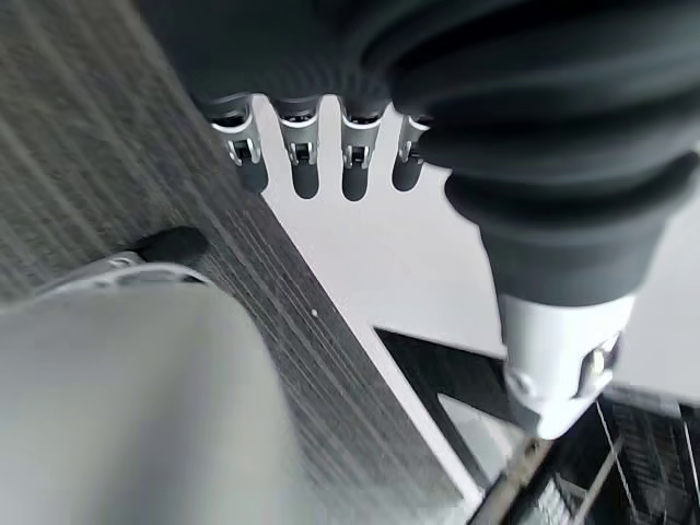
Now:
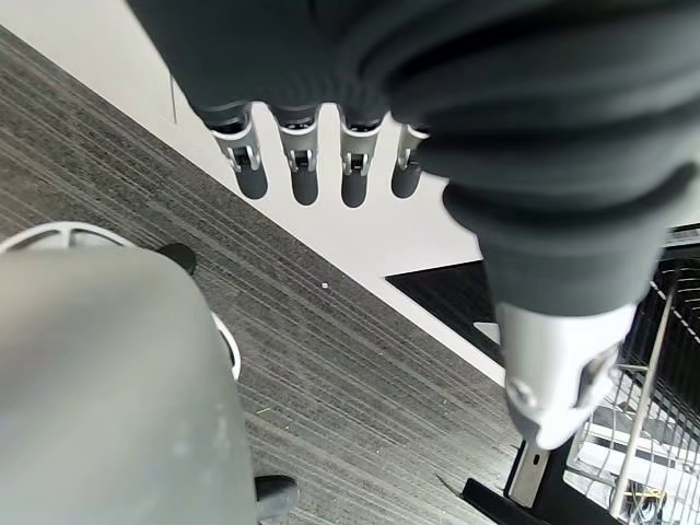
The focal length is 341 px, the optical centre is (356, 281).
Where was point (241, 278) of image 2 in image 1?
[241, 281]
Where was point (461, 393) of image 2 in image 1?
[399, 451]
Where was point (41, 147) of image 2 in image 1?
[101, 95]
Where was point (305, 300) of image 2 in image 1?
[291, 319]
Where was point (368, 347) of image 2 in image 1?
[332, 382]
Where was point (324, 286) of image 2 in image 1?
[313, 312]
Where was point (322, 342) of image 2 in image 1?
[292, 365]
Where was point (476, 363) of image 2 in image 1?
[422, 427]
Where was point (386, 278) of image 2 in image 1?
[373, 327]
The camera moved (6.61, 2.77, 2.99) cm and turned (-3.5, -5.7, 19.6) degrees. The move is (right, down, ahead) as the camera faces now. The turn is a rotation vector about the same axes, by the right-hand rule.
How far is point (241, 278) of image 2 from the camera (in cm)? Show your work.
Match in image 1: (241, 281)
Lens distortion: small
Corrected for the turn = (241, 281) rotated by (3.5, 5.7, -19.6) degrees = (280, 293)
Shift in x = 280 − 241 = 39 px
Pixels from centre = 280 − 356 = -76 px
Depth = (focal length × move right − pixels from centre × move ahead) ÷ shift = (341 × 6.61 − (-76) × 2.99) ÷ 39 = (2254.01 − (-227.24)) ÷ 39 = 2481.25 ÷ 39 = 63.6 cm
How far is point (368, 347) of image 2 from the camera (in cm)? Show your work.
Match in image 1: (332, 382)
Lens distortion: small
Corrected for the turn = (332, 382) rotated by (3.5, 5.7, -19.6) degrees = (397, 357)
Shift in x = 397 − 368 = 29 px
Pixels from centre = 397 − 356 = 41 px
Depth = (focal length × move right − pixels from centre × move ahead) ÷ shift = (341 × 6.61 − 41 × 2.99) ÷ 29 = (2254.01 − 122.59) ÷ 29 = 2131.42 ÷ 29 = 73.5 cm
